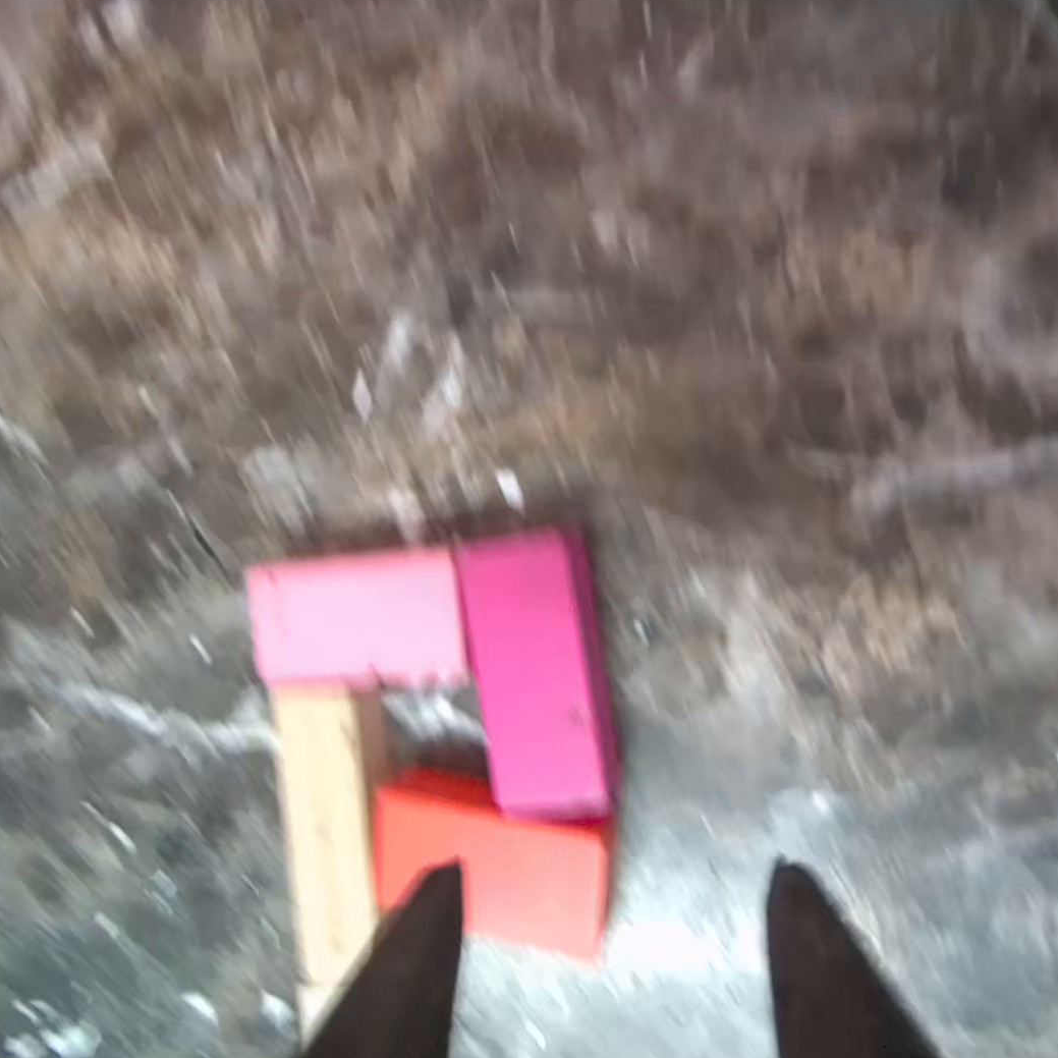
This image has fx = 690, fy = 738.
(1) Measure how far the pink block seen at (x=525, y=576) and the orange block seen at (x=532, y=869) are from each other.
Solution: 0.065 m
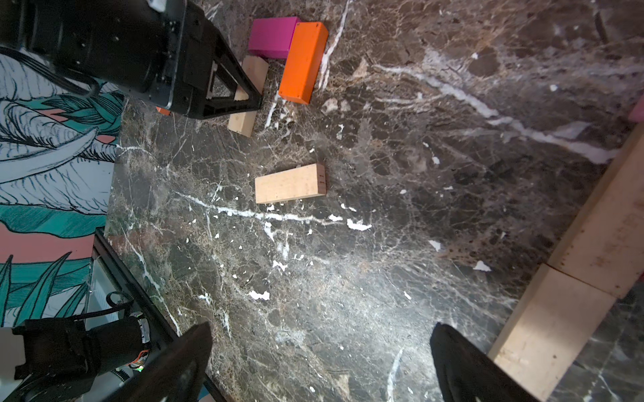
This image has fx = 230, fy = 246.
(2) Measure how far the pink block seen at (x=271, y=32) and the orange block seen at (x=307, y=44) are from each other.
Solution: 0.050 m
